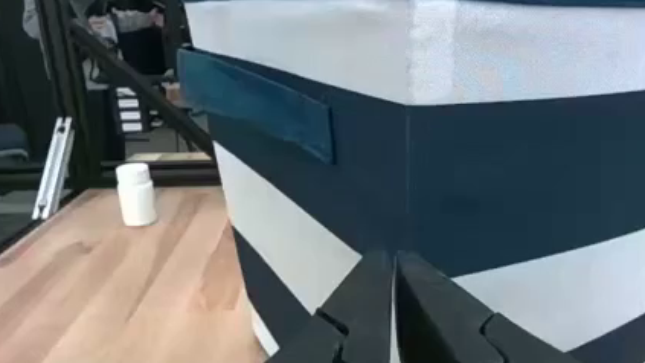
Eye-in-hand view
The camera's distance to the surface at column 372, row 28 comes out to 0.15 m.
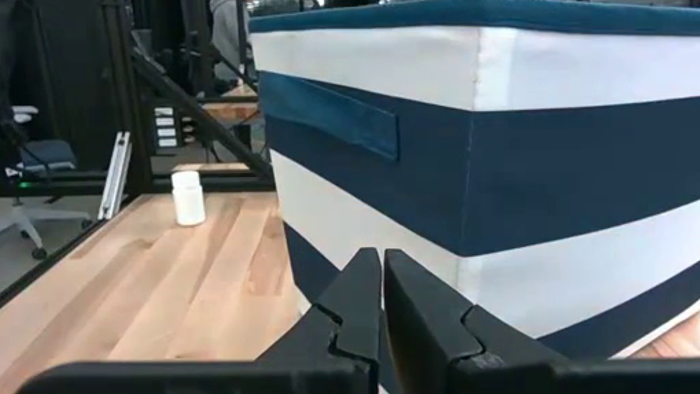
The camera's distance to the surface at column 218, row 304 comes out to 0.44 m.
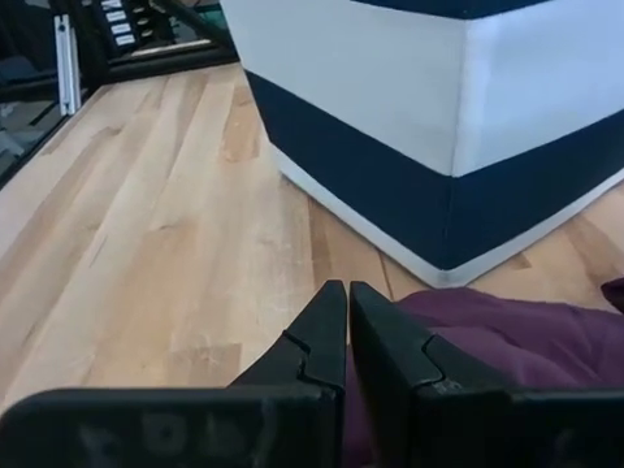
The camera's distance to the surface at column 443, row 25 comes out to 0.14 m.
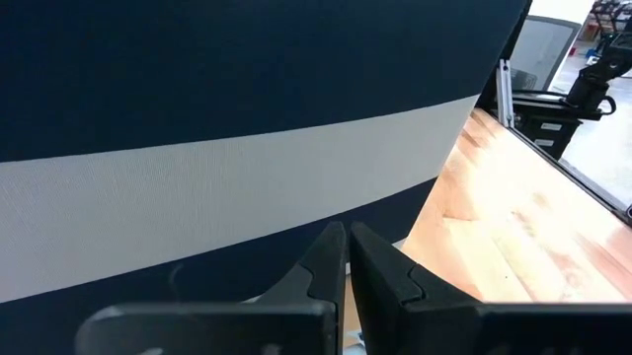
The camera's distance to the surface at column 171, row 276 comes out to 0.15 m.
